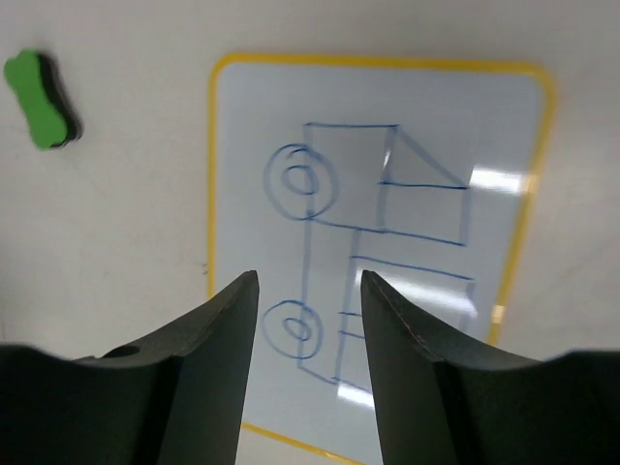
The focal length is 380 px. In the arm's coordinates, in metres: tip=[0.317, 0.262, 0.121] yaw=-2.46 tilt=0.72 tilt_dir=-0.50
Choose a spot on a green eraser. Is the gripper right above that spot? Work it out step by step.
Green eraser: at (31, 75)
Where the gripper would land: (362, 228)
Error right in the image ≈ -0.268 m
Error up in the image ≈ 0.111 m
Image right, in the arm's axes = (cos(yaw), sin(yaw)) = (cos(-2.46), sin(-2.46)) = (-0.777, -0.630)
Image up, in the arm's axes = (-sin(yaw), cos(yaw)) = (0.630, -0.777)
Move = error right × image right + error up × image up = -0.268 × (-0.777, -0.630) + 0.111 × (0.630, -0.777) = (0.278, 0.083) m
Target = tip + move = (0.317, 0.262) + (0.278, 0.083) = (0.595, 0.345) m
Distance to move = √(0.278² + 0.083²) = 0.290 m
Lined up (within 0.02 m)? 0.290 ≥ 0.02, so no
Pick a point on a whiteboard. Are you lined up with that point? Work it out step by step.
Whiteboard: at (388, 167)
Where the gripper would land: (362, 228)
Error right in the image ≈ 0.016 m
Error up in the image ≈ 0.040 m
Image right, in the arm's axes = (cos(yaw), sin(yaw)) = (cos(-2.46), sin(-2.46)) = (-0.777, -0.630)
Image up, in the arm's axes = (-sin(yaw), cos(yaw)) = (0.630, -0.777)
Move = error right × image right + error up × image up = 0.016 × (-0.777, -0.630) + 0.040 × (0.630, -0.777) = (0.013, -0.041) m
Target = tip + move = (0.317, 0.262) + (0.013, -0.041) = (0.330, 0.221) m
Distance to move = √(0.013² + (-0.041)²) = 0.043 m
Lined up (within 0.02 m)? 0.043 ≥ 0.02, so no
